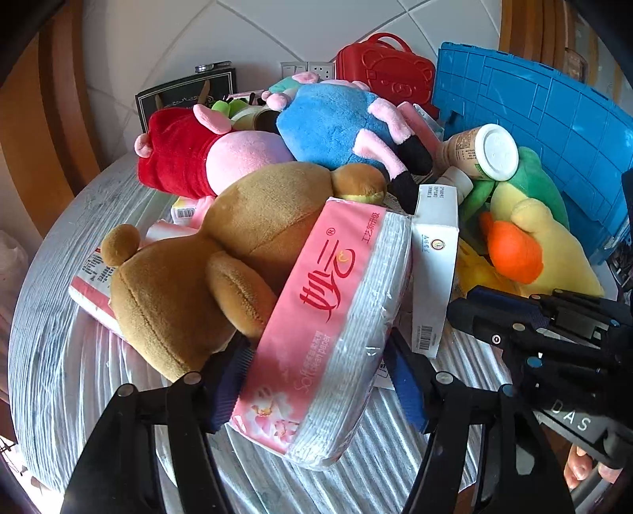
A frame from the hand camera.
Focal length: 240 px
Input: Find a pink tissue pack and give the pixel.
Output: (336, 316)
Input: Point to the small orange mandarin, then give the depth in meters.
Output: Small orange mandarin not visible.
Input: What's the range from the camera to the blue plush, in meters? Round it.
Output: 0.15 m.
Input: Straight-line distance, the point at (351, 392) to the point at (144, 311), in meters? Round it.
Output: 0.09 m.
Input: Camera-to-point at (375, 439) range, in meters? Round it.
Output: 0.13 m.
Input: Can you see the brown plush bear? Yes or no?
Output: Yes.
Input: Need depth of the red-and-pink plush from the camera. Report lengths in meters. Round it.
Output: 0.18 m.
